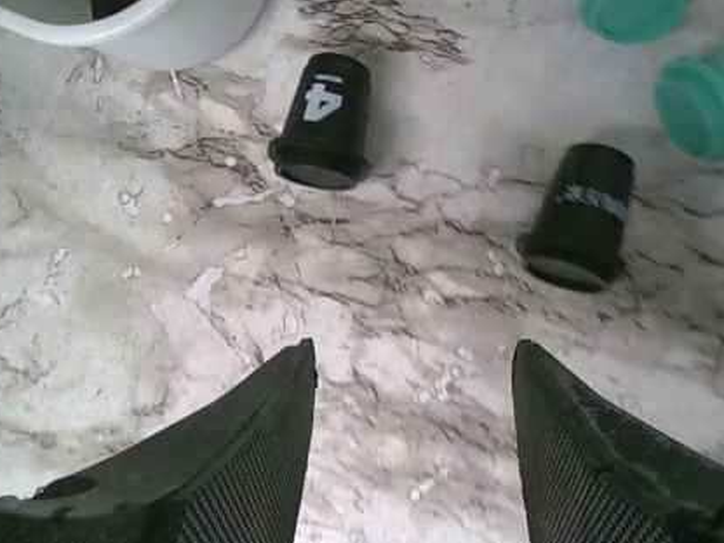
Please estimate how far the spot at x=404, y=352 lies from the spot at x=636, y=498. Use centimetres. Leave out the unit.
18.4
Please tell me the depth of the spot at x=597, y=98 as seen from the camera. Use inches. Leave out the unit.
9.4
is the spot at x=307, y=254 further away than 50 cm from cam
No.
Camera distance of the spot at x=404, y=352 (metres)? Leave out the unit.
0.251
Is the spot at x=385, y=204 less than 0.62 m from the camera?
Yes.
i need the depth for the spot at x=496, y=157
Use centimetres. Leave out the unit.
24.7
